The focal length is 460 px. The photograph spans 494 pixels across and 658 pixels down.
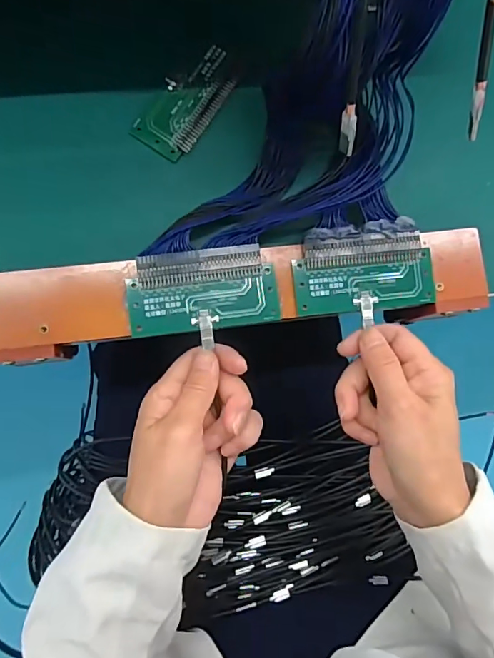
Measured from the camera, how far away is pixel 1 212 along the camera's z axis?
0.321 m

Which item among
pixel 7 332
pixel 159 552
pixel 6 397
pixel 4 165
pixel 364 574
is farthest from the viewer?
pixel 6 397

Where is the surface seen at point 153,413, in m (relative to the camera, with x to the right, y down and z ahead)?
(-0.058, 0.052, 0.287)

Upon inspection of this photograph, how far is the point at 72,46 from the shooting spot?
330mm

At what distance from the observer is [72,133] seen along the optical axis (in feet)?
1.103

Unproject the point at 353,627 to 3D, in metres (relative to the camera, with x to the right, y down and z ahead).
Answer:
(0.091, 0.256, 0.396)

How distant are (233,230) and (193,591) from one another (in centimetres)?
30.0

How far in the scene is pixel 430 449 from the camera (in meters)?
0.272

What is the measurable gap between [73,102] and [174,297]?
0.170 meters

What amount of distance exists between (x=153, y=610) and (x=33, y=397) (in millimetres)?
1452

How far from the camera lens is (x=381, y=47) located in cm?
22.9

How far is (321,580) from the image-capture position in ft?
1.300

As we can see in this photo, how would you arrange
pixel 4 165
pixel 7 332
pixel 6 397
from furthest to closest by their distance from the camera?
pixel 6 397 → pixel 4 165 → pixel 7 332

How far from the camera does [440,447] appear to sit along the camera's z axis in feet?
0.895

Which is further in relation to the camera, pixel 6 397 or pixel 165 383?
pixel 6 397

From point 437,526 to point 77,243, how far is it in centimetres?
30.5

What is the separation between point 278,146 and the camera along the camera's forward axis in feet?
1.044

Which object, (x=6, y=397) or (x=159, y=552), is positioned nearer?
(x=159, y=552)

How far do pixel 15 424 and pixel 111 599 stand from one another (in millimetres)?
1447

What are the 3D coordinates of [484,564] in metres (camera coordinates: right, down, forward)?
(0.140, 0.139, 0.273)

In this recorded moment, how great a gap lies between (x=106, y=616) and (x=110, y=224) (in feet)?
0.822

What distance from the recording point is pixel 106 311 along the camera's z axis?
302mm

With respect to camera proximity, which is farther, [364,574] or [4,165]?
[364,574]
